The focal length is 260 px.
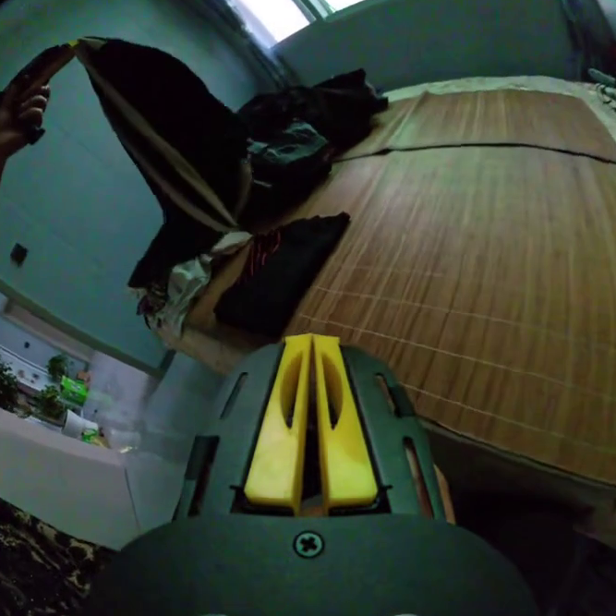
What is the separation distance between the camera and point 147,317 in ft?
3.53

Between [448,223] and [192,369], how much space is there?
6.006 feet

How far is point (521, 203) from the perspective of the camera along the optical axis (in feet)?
1.38

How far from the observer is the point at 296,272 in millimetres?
597

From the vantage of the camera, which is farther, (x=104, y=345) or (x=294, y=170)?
(x=104, y=345)

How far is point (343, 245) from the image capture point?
61.8 cm

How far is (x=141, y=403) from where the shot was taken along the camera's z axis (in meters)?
2.06

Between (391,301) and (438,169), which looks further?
(438,169)

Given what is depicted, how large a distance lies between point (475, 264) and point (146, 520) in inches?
95.85

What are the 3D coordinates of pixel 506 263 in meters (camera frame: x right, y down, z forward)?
(0.338, -0.090, 0.369)

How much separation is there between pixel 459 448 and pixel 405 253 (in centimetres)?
37.1

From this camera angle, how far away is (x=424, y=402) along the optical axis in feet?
1.05

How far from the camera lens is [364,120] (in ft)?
3.22

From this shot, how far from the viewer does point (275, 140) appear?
2.959 feet

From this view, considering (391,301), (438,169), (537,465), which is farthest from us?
(438,169)

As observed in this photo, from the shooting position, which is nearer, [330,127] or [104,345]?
[330,127]

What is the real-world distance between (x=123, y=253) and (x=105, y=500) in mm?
1854

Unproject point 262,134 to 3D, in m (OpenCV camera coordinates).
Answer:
(-0.182, -0.702, 0.929)

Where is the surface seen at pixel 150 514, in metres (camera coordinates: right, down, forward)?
(-1.220, 1.480, 1.322)

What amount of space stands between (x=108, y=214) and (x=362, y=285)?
6.407ft

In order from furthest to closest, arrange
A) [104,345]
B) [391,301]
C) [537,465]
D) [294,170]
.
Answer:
[104,345] > [294,170] > [391,301] > [537,465]

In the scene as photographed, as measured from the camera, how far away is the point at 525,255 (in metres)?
0.36

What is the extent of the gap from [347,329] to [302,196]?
0.61 m
